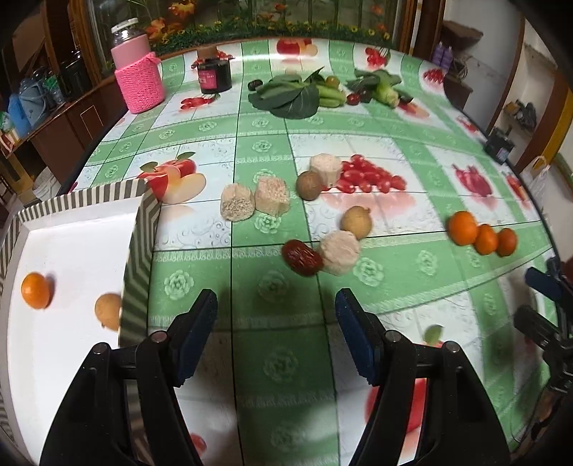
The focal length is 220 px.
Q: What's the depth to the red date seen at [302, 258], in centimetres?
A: ~13.8 centimetres
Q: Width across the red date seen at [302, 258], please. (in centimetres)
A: ~1.9 centimetres
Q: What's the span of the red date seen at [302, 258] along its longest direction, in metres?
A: ~0.029 metres
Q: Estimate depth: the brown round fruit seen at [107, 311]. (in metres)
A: ~0.107 metres
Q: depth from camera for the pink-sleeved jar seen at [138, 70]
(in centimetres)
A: ~23.2 centimetres
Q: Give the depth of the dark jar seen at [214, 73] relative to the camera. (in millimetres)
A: ~283 millimetres
